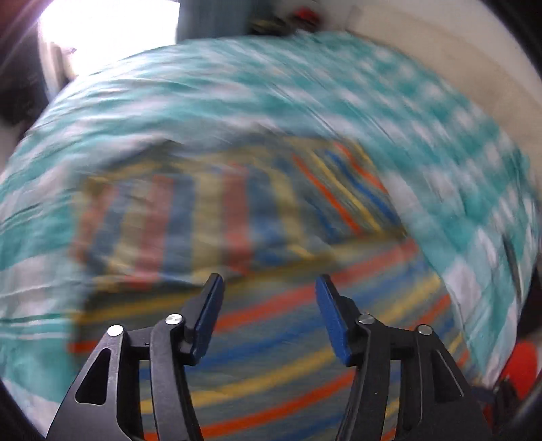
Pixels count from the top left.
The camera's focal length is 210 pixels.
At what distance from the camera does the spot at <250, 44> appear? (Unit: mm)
813 mm
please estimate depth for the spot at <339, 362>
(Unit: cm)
12.9 cm
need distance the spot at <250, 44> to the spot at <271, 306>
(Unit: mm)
1226 mm
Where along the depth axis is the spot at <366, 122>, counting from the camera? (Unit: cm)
39.5 cm
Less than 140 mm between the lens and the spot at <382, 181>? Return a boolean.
false
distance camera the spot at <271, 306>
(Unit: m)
0.154 m
